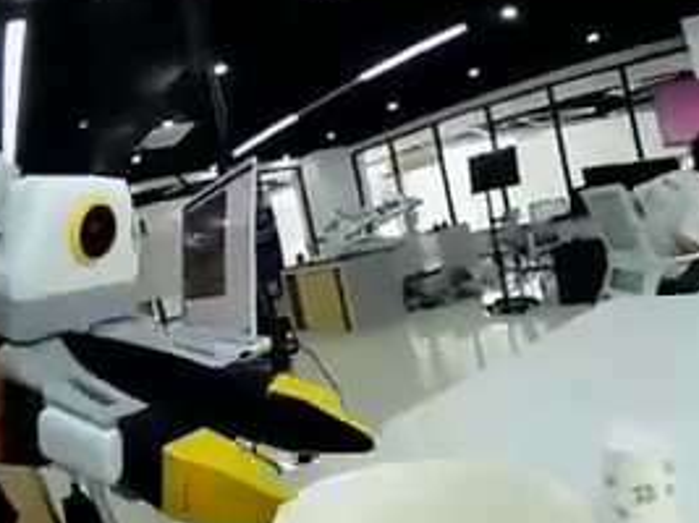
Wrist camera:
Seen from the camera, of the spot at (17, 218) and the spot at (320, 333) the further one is the spot at (320, 333).
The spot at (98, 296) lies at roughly 217 mm from the camera.
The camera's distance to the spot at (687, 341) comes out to 759 mm.
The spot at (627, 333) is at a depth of 890 mm.
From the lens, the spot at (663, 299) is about 1062 mm away.
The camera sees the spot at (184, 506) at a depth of 151 mm.
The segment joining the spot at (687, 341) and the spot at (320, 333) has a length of 4735 mm.
